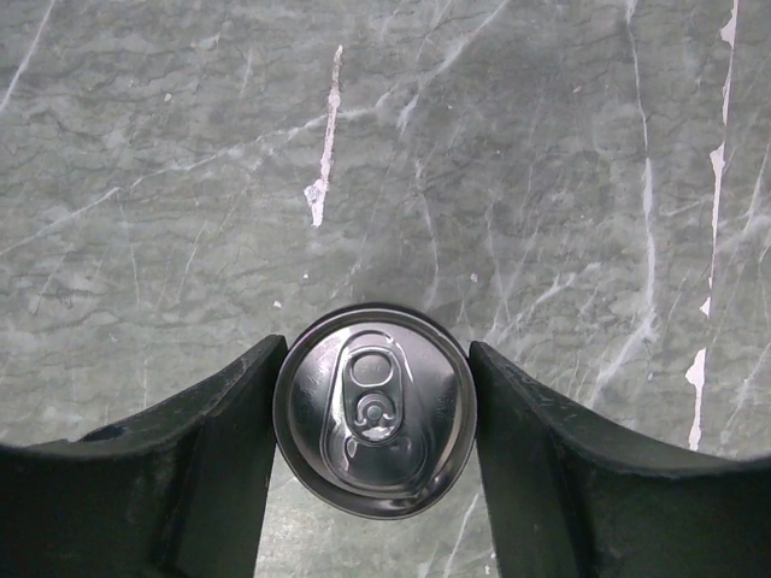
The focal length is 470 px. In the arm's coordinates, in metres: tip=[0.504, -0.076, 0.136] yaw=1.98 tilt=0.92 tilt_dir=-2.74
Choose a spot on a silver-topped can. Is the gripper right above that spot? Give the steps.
Silver-topped can: at (375, 410)
Going straight down, the gripper lands at: (388, 351)
Gap right in the picture ≈ -0.003 m
Gap up in the picture ≈ -0.015 m
Picture right, in the arm's axes = (cos(yaw), sin(yaw)) = (cos(1.98), sin(1.98)) = (-0.398, 0.917)
Picture up, in the arm's axes = (-sin(yaw), cos(yaw)) = (-0.917, -0.398)
Move = gap right × picture right + gap up × picture up = -0.003 × (-0.398, 0.917) + (-0.015) × (-0.917, -0.398) = (0.015, 0.003) m
New position = tip + move = (0.504, -0.076) + (0.015, 0.003) = (0.519, -0.073) m
Distance to move = √(0.015² + 0.003²) = 0.015 m
Lined up (within 0.02 m)? 0.015 < 0.02, so yes
